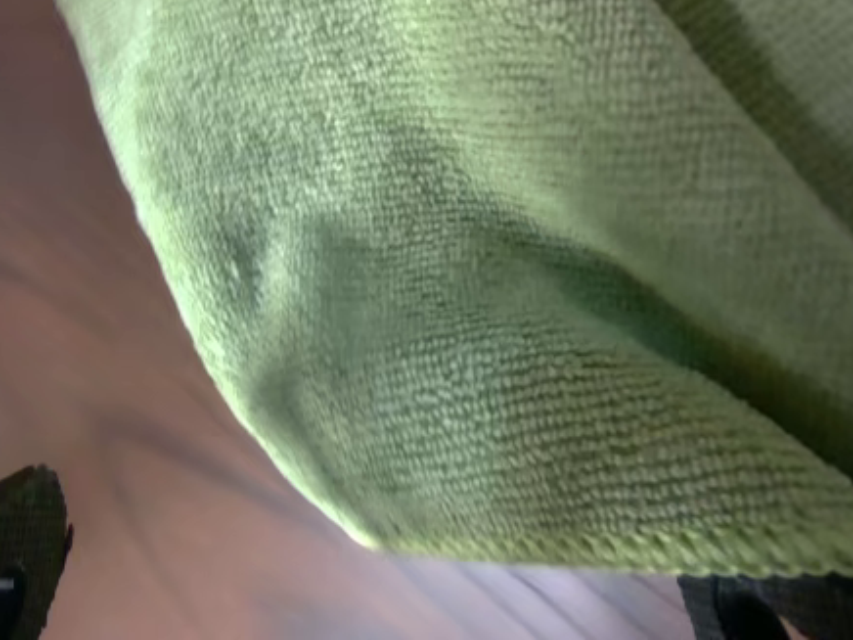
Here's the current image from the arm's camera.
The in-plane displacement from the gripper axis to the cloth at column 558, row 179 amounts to 3.2 centimetres to the right and 4.4 centimetres up.
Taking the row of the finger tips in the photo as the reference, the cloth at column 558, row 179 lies above it.
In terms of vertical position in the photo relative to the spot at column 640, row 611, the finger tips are further up.
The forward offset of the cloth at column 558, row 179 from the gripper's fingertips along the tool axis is 2.8 centimetres.
